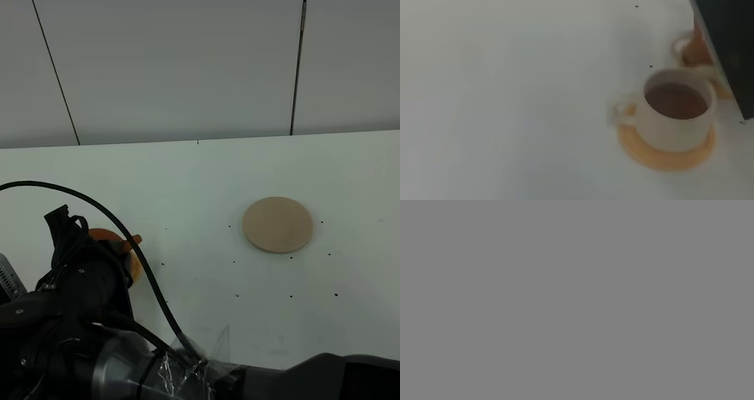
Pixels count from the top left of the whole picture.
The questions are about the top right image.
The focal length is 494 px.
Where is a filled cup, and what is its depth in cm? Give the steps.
Position in the image: (678, 111)
Opposite edges: (646, 140), (694, 71)
Span in pixels = sqrt((694 - 646)^2 + (140 - 71)^2) = 84 px
Actual span: about 5.5 cm
Depth = focal length * actual span / span in pixels = 494 * 5.5 / 84 = 32.3 cm
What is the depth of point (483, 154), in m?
0.344
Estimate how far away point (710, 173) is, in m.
0.331
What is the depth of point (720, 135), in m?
0.348
